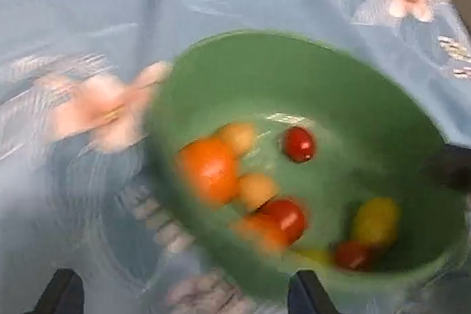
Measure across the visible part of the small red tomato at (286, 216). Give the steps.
Real size: about 3.0 cm
Endpoints: (271, 200), (303, 234)
Size in pixels = sqrt((303 - 271)^2 + (234 - 200)^2) = 47 px
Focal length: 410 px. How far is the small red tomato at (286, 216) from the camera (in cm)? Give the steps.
Depth = focal length * real size / size in pixels = 410 * 3.0 / 47 = 26.2 cm
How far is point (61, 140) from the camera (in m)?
0.253
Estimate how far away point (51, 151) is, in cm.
25.7
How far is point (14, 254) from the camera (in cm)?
22.6
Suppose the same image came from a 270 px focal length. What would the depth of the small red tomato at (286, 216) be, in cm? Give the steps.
Depth = focal length * real size / size in pixels = 270 * 3.0 / 47 = 17.2 cm
